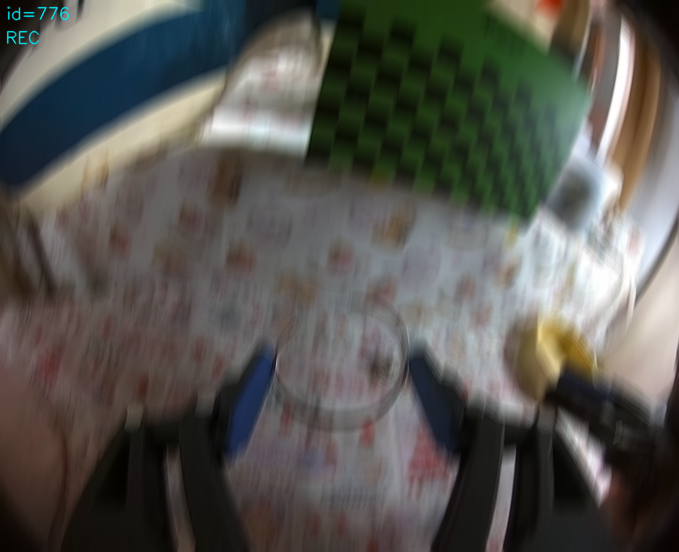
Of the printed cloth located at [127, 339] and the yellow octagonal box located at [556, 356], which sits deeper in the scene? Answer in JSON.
{"estimate": "yellow octagonal box"}
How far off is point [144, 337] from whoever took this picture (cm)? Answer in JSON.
{"estimate_cm": 17.7}
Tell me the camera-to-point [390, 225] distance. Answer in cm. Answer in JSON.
{"estimate_cm": 19.1}
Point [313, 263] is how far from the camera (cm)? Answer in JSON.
{"estimate_cm": 21.6}
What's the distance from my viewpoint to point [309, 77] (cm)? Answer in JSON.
{"estimate_cm": 21.1}
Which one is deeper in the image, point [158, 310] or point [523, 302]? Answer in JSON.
{"estimate": "point [523, 302]"}
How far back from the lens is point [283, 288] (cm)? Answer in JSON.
{"estimate_cm": 23.8}
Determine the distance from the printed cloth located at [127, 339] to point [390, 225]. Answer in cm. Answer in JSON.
{"estimate_cm": 24.5}
